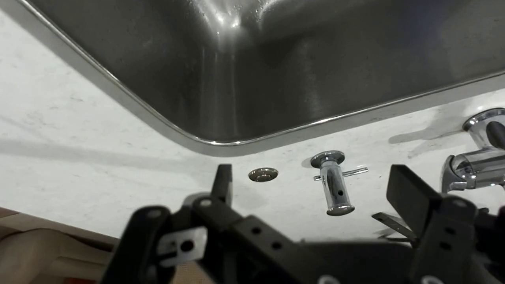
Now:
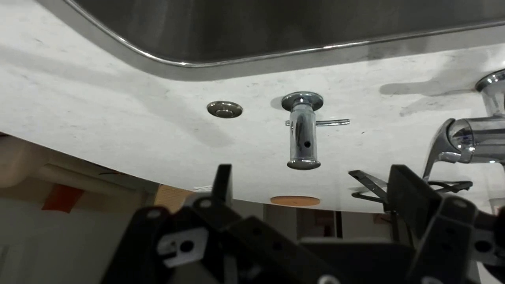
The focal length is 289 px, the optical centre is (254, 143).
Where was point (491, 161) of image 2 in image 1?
[492, 184]
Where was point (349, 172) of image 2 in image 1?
[372, 216]
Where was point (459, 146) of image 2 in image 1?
[463, 176]
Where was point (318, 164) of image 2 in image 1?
[353, 208]
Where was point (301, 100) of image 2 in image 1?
[327, 158]
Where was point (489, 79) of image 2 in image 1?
[471, 121]
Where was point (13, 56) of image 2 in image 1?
[104, 158]
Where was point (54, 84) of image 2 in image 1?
[127, 174]
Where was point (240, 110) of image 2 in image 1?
[275, 173]
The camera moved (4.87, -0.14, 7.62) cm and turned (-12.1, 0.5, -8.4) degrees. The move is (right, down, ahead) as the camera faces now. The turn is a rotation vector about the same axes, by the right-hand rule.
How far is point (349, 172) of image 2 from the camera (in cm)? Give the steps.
Match in image 1: (372, 216)
Lens distortion: small
With the camera's turn undone = (372, 216) rotated by (12.1, -0.5, 8.4) degrees = (358, 169)
Parallax in x = 358 - 349 = 9 px, too small to triangulate
Estimated depth ≈ 67.2 cm
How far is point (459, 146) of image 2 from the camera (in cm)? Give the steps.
Match in image 1: (463, 176)
Lens distortion: small
With the camera's turn undone = (463, 176) rotated by (12.1, -0.5, 8.4) degrees = (454, 144)
Parallax in x = 454 - 459 = -5 px, too small to triangulate
Estimated depth ≈ 27.1 cm
